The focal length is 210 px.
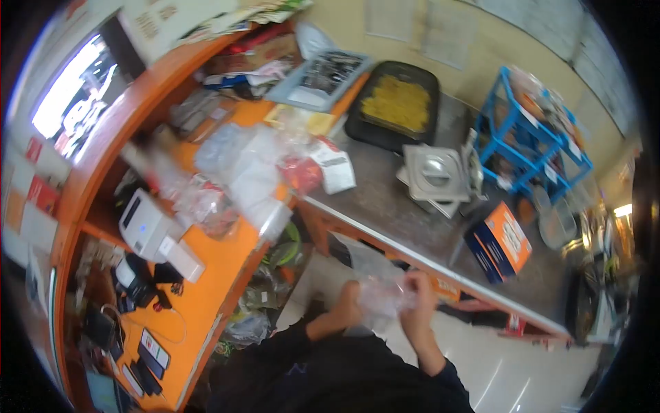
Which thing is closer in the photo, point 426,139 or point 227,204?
point 227,204

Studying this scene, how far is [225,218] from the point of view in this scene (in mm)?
570

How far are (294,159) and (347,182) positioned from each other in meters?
0.163

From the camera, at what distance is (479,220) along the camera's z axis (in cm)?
52.8

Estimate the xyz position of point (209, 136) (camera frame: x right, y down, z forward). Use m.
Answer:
(-0.486, -0.285, 0.761)

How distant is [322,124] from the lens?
69.9cm

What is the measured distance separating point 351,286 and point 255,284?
2.707 feet

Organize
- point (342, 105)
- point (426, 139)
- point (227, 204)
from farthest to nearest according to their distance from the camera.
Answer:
point (342, 105) > point (426, 139) > point (227, 204)

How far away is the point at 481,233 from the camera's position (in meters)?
0.452

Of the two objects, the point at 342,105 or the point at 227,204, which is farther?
the point at 342,105

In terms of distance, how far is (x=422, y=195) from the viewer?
1.613 feet

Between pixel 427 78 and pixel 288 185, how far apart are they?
744mm

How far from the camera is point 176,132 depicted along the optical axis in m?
0.765

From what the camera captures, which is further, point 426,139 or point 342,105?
point 342,105

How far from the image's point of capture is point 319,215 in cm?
77.5

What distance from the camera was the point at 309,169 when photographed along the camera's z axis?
586 millimetres

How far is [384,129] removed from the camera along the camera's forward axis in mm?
705

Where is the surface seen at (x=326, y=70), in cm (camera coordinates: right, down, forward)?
(0.6, -57.0, 77.5)

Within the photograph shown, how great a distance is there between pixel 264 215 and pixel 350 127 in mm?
421

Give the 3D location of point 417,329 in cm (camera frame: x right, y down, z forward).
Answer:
(14.1, 19.1, 26.4)

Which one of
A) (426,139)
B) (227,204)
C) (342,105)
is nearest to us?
(227,204)

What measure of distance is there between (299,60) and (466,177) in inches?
36.76

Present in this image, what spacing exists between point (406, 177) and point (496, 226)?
27.6 cm
